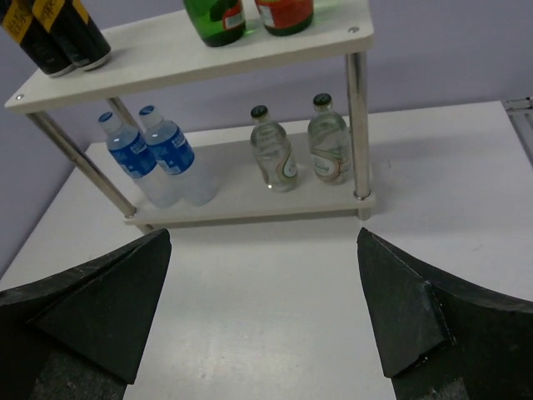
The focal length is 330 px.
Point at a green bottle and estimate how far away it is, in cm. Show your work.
Position in the image: (219, 22)
Edge pixels: (193, 23), (245, 23)
Apparent size = 245 - 193 = 52 px
Physical size ~ 6.1 cm
Depth = focal length * physical size / apparent size = 330 * 6.1 / 52 = 38.7 cm
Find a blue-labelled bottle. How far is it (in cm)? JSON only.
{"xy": [127, 145], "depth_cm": 53.7}
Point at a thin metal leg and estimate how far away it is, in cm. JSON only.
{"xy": [356, 62], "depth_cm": 36.7}
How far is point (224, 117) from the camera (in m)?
0.863
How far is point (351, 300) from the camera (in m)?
0.520
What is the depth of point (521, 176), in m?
0.582
